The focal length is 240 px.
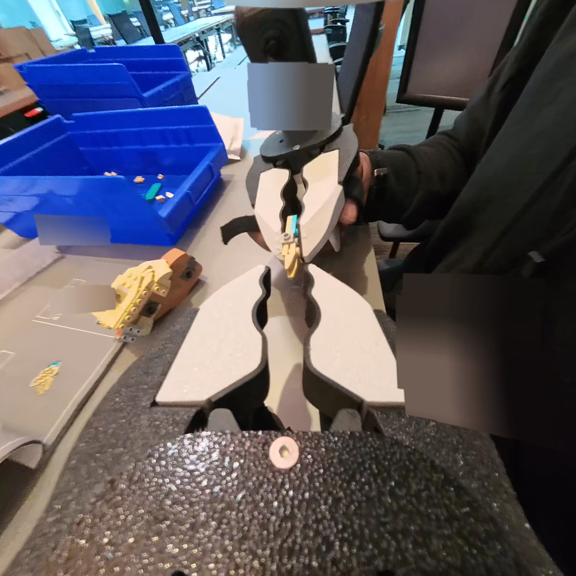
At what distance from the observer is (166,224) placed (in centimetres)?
28.2

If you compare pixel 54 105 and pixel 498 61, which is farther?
pixel 54 105

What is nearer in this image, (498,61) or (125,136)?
(125,136)

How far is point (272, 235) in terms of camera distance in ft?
0.526

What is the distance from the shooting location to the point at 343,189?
164mm

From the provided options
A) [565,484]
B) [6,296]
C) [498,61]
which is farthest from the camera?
[498,61]

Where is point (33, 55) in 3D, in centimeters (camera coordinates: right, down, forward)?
(-186.3, -170.5, 177.1)

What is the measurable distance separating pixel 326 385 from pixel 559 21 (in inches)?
13.81

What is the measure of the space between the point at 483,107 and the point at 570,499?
37.8 centimetres

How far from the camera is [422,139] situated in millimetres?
2097

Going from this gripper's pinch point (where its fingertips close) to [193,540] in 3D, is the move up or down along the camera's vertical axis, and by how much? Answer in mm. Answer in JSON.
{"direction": "down", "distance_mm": 51}

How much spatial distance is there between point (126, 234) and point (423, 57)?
83.0cm

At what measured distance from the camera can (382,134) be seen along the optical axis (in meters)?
2.244

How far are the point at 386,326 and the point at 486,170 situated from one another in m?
0.239

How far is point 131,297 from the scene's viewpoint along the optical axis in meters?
0.206

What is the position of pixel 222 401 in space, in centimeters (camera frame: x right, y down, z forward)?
(-1.7, 3.0, 6.4)

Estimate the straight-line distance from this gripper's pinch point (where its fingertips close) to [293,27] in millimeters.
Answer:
156

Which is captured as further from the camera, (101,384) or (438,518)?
(101,384)

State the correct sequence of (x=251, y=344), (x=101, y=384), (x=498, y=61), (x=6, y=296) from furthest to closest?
(x=498, y=61) → (x=6, y=296) → (x=101, y=384) → (x=251, y=344)

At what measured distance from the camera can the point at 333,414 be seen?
0.072 metres

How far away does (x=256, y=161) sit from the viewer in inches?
8.55

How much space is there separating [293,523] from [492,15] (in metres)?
0.864

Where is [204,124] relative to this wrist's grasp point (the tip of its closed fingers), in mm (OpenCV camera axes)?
(-130, -245, 236)

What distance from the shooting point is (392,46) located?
1.191 m

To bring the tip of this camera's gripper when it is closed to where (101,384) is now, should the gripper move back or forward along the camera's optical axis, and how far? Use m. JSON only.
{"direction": "forward", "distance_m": 0.072}

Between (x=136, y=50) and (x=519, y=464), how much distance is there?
102.2 centimetres

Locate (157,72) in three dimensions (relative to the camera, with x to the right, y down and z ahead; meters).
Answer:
(-0.344, -0.567, 0.636)
